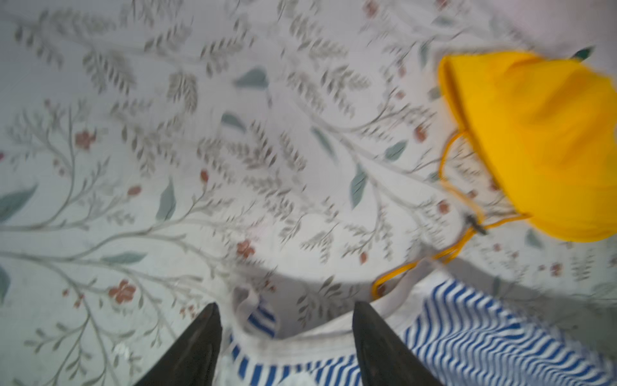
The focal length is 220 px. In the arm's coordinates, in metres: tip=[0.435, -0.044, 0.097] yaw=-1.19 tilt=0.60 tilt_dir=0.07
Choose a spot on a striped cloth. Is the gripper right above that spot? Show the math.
Striped cloth: at (478, 344)
Where the gripper would land: (268, 269)
Error right in the picture ≈ 0.204 m
Error up in the picture ≈ -0.077 m
Picture right, in the arm's axes = (cos(yaw), sin(yaw)) = (cos(-1.19), sin(-1.19)) = (0.372, -0.928)
Picture up, in the arm's axes = (-sin(yaw), cos(yaw)) = (0.928, 0.372)
Move = error right × picture right + error up × picture up = 0.204 × (0.372, -0.928) + (-0.077) × (0.928, 0.372) = (0.004, -0.218) m
New position = tip + move = (0.435, -0.044) + (0.004, -0.218) = (0.439, -0.262) m
Distance to move = √(0.004² + (-0.218)²) = 0.218 m
Lined up (within 0.02 m)? 0.218 ≥ 0.02, so no
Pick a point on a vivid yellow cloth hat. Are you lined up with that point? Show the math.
Vivid yellow cloth hat: at (534, 107)
Where the gripper would land: (268, 269)
Error right in the picture ≈ 0.272 m
Error up in the picture ≈ 0.142 m
Picture right, in the arm's axes = (cos(yaw), sin(yaw)) = (cos(-1.19), sin(-1.19)) = (0.372, -0.928)
Picture up, in the arm's axes = (-sin(yaw), cos(yaw)) = (0.928, 0.372)
Move = error right × picture right + error up × picture up = 0.272 × (0.372, -0.928) + 0.142 × (0.928, 0.372) = (0.233, -0.200) m
New position = tip + move = (0.435, -0.044) + (0.233, -0.200) = (0.668, -0.244) m
Distance to move = √(0.233² + (-0.200)²) = 0.307 m
Lined up (within 0.02 m)? 0.307 ≥ 0.02, so no
